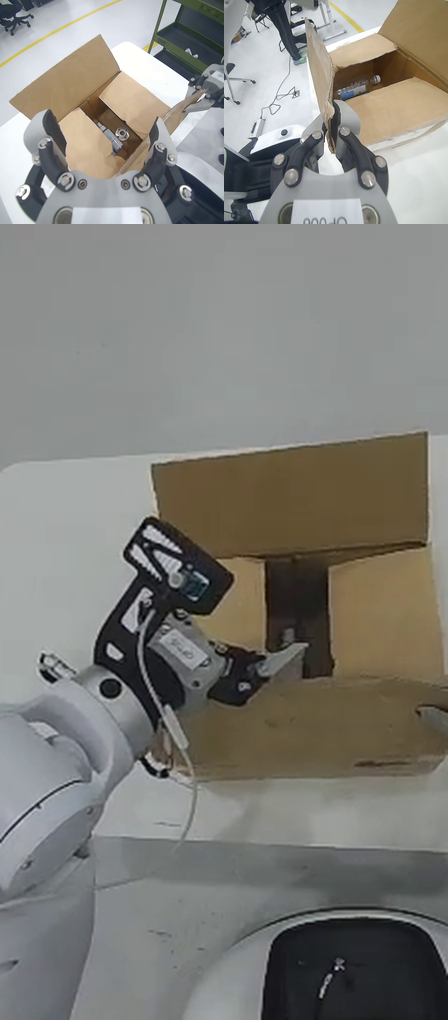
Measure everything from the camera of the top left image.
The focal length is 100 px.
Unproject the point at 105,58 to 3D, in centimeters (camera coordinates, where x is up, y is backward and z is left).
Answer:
(16.6, -30.9, 1.9)

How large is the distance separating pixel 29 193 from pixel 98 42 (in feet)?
1.138

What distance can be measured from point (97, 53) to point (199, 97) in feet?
0.906

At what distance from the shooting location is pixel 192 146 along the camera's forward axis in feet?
3.219

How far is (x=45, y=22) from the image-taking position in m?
1.919

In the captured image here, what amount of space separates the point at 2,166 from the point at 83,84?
52.1cm

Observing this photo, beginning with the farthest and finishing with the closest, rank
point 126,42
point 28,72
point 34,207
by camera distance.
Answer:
point 28,72 > point 126,42 > point 34,207

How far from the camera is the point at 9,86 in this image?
4.231 ft

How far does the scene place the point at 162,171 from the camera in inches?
2.83

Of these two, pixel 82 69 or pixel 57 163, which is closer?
pixel 57 163

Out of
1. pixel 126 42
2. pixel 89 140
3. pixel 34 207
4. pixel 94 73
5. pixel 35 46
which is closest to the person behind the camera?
pixel 34 207

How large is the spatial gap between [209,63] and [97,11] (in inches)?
93.18

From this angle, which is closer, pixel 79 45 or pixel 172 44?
pixel 172 44

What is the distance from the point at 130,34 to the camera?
1653mm

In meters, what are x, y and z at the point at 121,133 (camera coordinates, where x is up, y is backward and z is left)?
(-0.084, -0.407, -0.036)

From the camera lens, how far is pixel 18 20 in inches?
69.57

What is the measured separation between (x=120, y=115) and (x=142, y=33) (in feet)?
6.312

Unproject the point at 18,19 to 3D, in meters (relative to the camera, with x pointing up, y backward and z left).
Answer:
(1.926, -1.767, 1.936)

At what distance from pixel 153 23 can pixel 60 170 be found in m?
2.478

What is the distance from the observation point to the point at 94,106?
14.45 inches

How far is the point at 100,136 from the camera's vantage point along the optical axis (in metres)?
0.264

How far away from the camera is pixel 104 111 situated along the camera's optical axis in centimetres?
45.0
